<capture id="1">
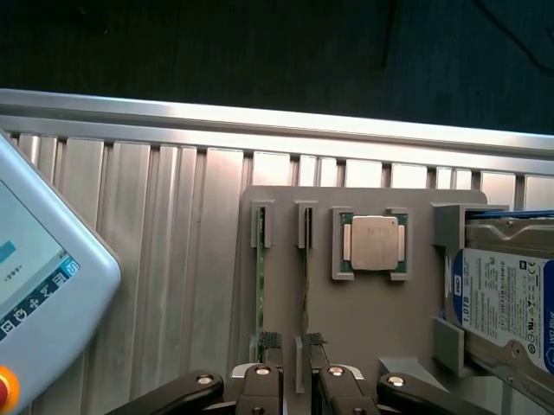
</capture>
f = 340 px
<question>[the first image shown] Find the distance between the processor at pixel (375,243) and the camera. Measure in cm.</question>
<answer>About 27.2 centimeters</answer>
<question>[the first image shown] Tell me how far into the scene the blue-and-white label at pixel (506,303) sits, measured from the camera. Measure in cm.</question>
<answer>About 20.9 centimeters</answer>
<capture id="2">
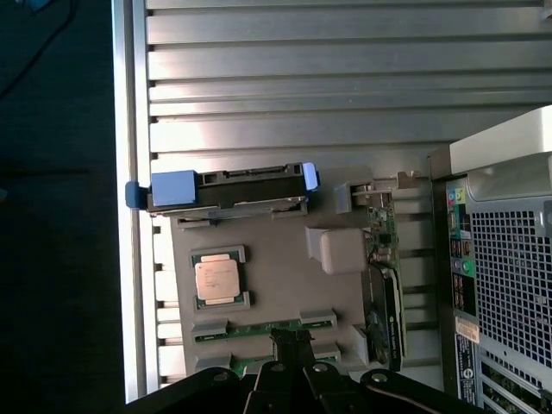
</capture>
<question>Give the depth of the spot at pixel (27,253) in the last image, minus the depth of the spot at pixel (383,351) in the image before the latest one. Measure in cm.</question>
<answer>94.3 centimeters</answer>
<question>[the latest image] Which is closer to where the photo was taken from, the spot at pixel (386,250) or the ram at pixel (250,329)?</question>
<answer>The spot at pixel (386,250)</answer>
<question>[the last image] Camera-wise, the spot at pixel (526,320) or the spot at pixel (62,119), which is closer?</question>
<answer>The spot at pixel (526,320)</answer>
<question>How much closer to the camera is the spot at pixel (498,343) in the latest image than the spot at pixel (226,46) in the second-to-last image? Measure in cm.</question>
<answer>89.9 centimeters</answer>
